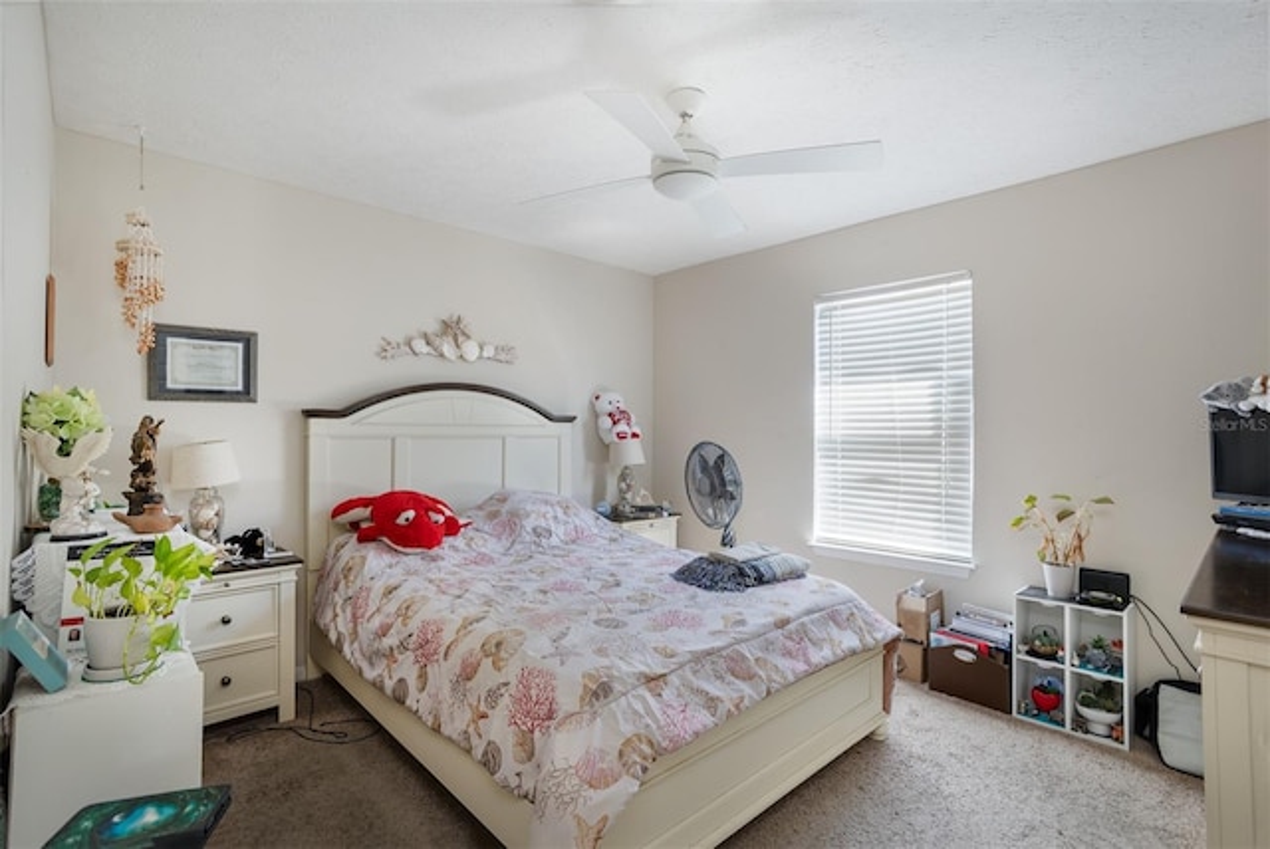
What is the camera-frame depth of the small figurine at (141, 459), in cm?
218.4
